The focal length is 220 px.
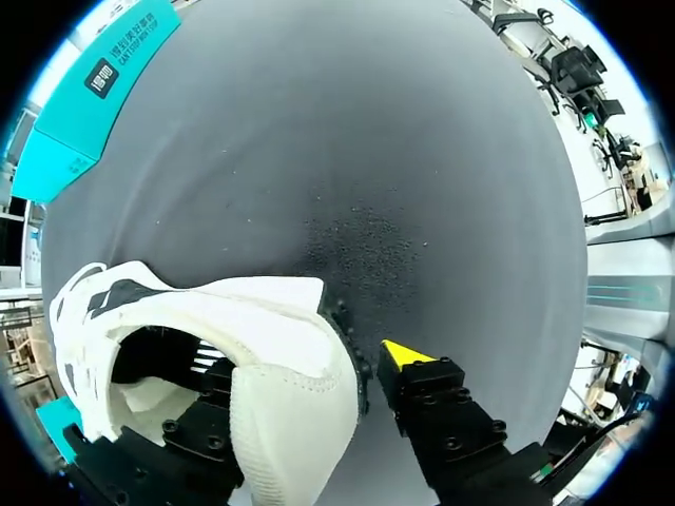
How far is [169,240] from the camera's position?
140mm

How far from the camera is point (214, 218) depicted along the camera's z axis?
5.58 inches

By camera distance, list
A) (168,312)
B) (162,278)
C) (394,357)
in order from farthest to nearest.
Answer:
(162,278)
(394,357)
(168,312)

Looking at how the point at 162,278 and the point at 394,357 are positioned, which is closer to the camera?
the point at 394,357

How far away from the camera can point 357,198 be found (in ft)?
0.479

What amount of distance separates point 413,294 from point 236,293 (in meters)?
0.111

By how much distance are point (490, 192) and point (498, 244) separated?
1.76 inches

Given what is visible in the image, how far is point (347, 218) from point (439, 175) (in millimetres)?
81

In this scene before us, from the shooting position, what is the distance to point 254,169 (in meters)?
0.144

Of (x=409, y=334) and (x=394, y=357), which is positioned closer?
(x=394, y=357)

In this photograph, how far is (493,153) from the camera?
15.4 cm

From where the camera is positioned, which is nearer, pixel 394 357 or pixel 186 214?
pixel 394 357

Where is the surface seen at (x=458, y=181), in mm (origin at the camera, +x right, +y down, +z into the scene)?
(97, -61, 150)

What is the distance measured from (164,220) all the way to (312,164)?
128 millimetres

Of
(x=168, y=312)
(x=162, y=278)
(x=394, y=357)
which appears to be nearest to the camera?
(x=168, y=312)

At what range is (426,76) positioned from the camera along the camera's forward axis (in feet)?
0.509

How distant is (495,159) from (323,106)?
161mm

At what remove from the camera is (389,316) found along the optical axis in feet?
0.471

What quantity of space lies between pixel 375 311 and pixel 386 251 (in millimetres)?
41

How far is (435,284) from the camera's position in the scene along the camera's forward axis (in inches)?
5.74

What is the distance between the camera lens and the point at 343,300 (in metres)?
0.143

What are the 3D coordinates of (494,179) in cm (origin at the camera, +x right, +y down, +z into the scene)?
(14.1, -7.0, 15.2)

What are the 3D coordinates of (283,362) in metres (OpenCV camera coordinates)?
(-0.016, 0.032, 0.063)
